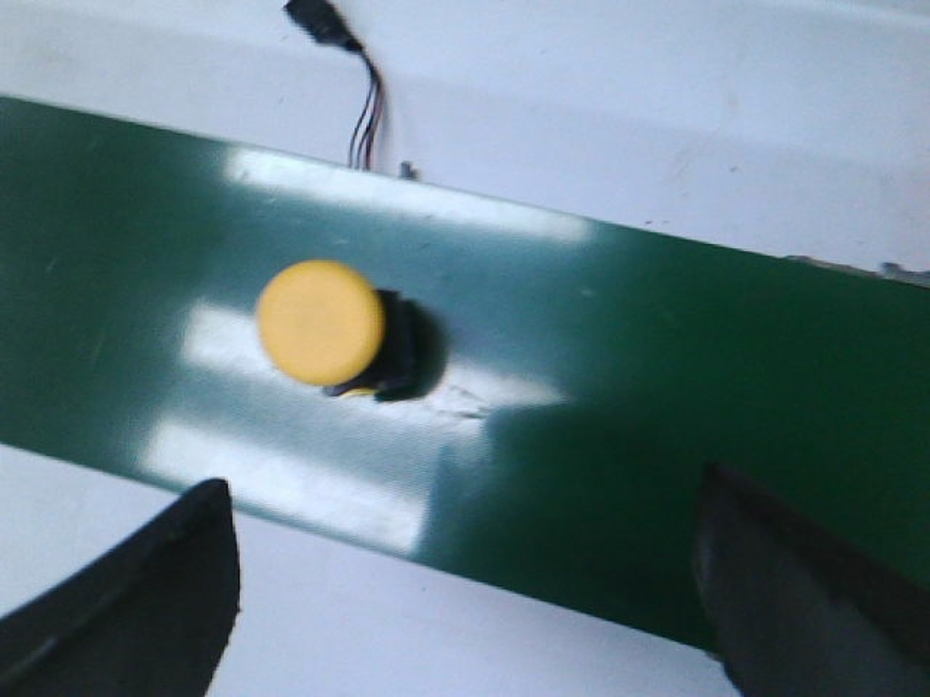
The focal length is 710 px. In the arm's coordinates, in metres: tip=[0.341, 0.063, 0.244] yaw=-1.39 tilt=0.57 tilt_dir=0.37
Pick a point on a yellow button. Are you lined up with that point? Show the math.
Yellow button: pixel (321, 312)
Spot straight below the gripper: (526, 496)
Error right in the picture ≈ -0.049 m
Error up in the picture ≈ 0.052 m
Picture right, in the arm's axes = (cos(yaw), sin(yaw)) = (cos(-1.39), sin(-1.39)) = (0.180, -0.984)
Picture up, in the arm's axes = (-sin(yaw), cos(yaw)) = (0.984, 0.180)
Move = error right × picture right + error up × picture up = -0.049 × (0.180, -0.984) + 0.052 × (0.984, 0.180) = (0.042, 0.058) m
New position = tip + move = (0.341, 0.063) + (0.042, 0.058) = (0.383, 0.121) m
Length of the move = √(0.042² + 0.058²) = 0.072 m
Lined up (within 0.02 m)? 0.072 ≥ 0.02, so no
